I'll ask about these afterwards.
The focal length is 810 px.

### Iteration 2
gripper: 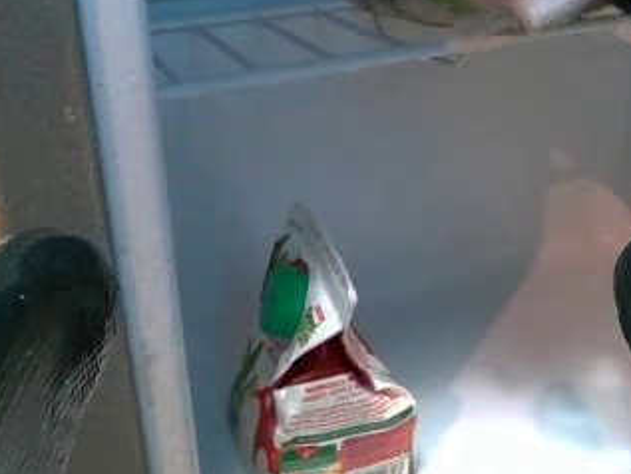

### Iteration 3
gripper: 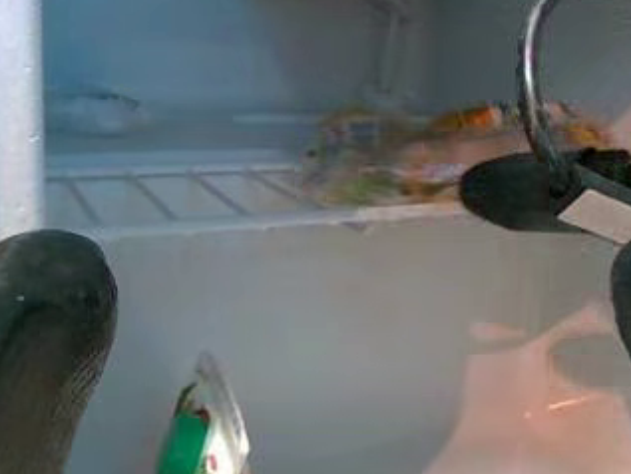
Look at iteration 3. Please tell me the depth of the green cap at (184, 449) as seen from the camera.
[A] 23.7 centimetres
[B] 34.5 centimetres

B

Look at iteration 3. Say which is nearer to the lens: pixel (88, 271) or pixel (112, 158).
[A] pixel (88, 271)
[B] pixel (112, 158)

A

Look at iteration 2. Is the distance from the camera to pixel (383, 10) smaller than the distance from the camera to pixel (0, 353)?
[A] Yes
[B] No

B

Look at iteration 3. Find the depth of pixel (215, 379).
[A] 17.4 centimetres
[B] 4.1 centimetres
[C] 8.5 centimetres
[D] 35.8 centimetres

D

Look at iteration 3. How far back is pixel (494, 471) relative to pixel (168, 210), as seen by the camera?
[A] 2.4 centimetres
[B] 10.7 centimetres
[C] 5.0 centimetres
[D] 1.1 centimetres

B

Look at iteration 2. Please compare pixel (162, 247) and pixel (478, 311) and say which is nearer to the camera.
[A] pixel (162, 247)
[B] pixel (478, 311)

A

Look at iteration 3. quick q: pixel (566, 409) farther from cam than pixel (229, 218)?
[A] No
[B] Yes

B

